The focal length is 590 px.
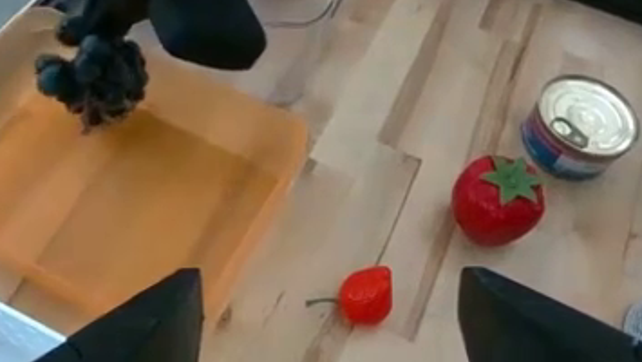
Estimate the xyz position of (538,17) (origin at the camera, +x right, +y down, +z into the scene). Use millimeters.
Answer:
(225, -171, 628)

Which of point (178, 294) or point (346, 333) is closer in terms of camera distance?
point (178, 294)

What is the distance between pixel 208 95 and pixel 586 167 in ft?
1.035

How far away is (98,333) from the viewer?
0.243 ft

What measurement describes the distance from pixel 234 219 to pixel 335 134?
121 mm

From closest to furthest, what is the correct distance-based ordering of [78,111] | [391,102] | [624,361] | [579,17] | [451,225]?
[624,361] → [78,111] → [451,225] → [391,102] → [579,17]

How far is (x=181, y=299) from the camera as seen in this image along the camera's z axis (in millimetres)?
88

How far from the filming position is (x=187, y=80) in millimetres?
455

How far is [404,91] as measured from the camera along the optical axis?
21.59 inches

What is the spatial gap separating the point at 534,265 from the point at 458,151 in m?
0.115

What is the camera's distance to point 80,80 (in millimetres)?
379

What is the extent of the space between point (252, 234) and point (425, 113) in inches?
8.00

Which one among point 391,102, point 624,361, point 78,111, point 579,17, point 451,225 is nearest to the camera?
point 624,361

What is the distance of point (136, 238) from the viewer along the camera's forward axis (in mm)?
433

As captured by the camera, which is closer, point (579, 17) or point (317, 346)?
point (317, 346)

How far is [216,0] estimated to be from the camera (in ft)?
1.019

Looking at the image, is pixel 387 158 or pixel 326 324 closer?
pixel 326 324

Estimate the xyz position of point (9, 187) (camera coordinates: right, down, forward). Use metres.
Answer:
(-0.243, 0.005, 0.439)

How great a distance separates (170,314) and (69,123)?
0.444 m

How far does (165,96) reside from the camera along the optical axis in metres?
0.478

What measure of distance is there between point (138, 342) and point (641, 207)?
0.528 metres

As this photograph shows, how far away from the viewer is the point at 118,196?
1.474 feet

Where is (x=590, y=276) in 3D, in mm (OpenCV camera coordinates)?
(209, 74, 469)
